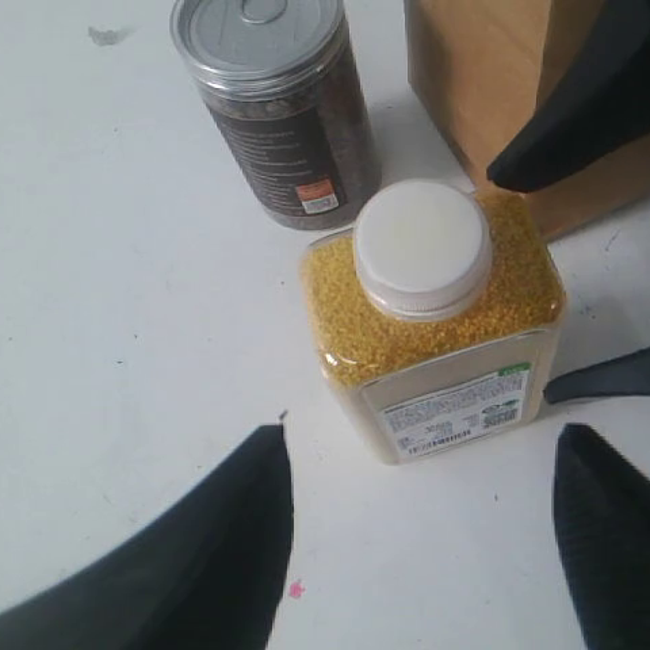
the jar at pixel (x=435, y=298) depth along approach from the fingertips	6.7 cm
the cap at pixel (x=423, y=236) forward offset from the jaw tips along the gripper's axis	7.9 cm
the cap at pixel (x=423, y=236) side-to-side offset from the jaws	Right by 0.1 cm
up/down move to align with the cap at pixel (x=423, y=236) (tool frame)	Up by 2.2 cm
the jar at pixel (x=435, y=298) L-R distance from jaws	Right by 0.4 cm
